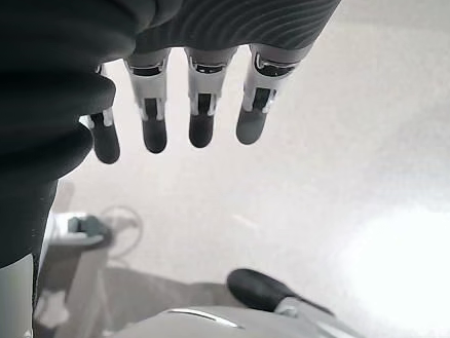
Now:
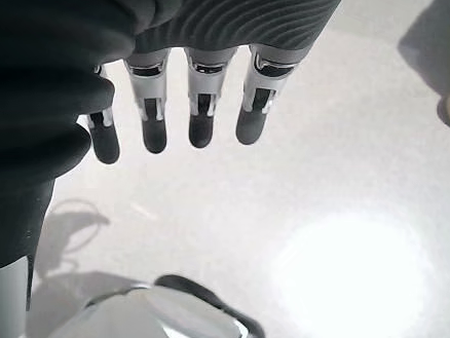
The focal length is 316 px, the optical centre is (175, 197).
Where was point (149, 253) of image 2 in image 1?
[221, 249]
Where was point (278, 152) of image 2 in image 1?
[340, 149]
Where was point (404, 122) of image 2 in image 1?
out of view
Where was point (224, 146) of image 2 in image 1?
[285, 147]
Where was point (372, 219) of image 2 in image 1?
[440, 208]
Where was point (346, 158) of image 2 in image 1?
[410, 151]
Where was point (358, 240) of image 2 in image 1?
[426, 230]
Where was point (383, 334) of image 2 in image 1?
out of view
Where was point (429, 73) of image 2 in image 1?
out of view
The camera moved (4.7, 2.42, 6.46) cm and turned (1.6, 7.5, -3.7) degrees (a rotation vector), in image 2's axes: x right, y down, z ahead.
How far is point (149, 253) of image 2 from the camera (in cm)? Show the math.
Same point in image 1: (221, 249)
Lens distortion: small
With the camera's turn undone = (221, 249) rotated by (-1.6, -7.5, 3.7) degrees = (176, 259)
Parallax in x = 176 - 149 = 27 px
Pixels from centre = 176 - 175 = 1 px
Depth = (focal length · move right - pixels from centre · move ahead) / parallax = (316 · 4.7 - 1 · 6.46) / 27 = (1485.2 - 6.46) / 27 = 1478.74 / 27 = 54.8 cm
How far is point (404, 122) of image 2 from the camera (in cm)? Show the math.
Same point in image 1: out of view, so can't triangulate
Depth by eye ≈ 51.4 cm
